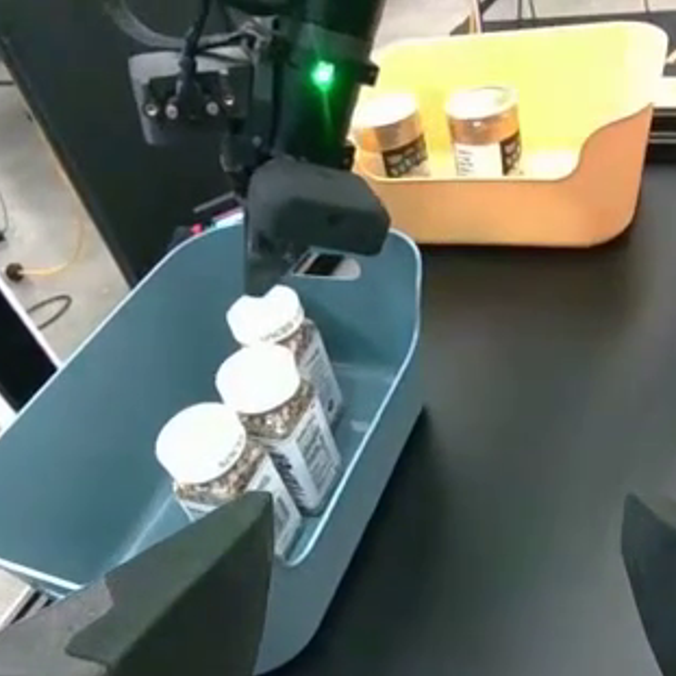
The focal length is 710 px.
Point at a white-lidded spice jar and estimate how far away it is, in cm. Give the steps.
Location: (266, 392)
Endpoints: (261, 442), (318, 402)
Apparent size = √((318 − 261)² + (442 − 402)²) = 70 px
True size ≈ 4.0 cm
Depth = focal length × true size / apparent size = 710 × 4.0 / 70 = 40.6 cm
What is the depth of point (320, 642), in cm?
39.2
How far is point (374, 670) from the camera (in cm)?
37.4
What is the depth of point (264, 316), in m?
0.427
